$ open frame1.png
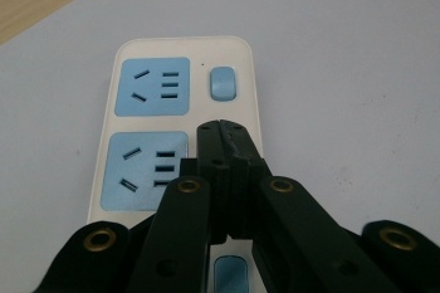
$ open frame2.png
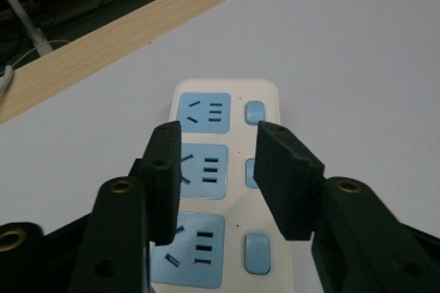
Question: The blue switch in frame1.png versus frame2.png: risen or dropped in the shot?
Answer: risen

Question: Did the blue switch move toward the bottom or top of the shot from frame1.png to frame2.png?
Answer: bottom

